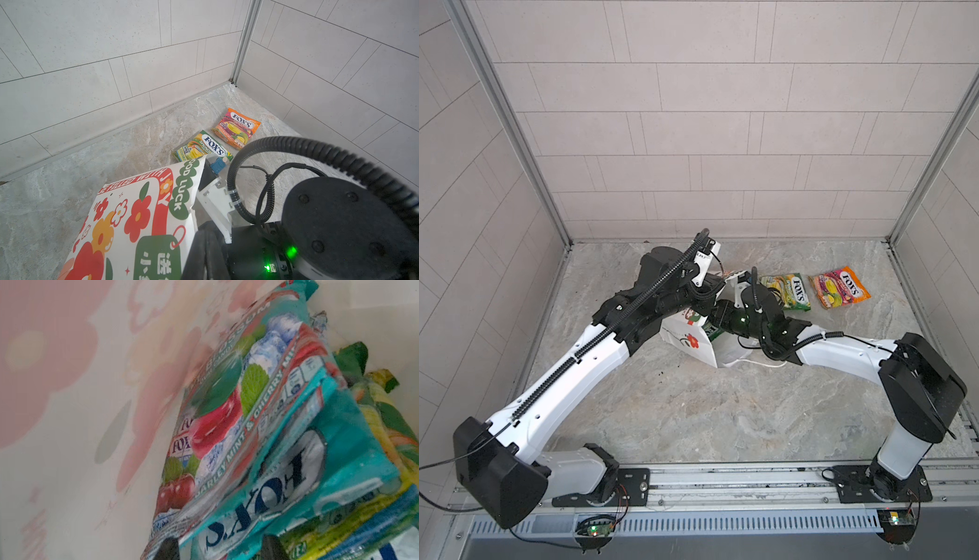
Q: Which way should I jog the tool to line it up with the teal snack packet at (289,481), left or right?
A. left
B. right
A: B
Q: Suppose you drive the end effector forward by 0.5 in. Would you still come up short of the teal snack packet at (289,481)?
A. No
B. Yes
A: B
